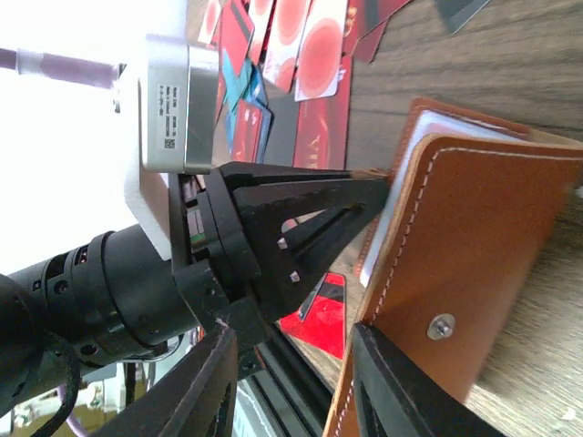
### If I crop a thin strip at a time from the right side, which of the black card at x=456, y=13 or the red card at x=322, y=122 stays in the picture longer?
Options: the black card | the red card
the red card

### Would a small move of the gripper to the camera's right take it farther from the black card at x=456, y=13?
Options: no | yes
no

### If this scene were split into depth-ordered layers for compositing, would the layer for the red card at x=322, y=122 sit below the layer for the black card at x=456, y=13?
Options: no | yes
yes

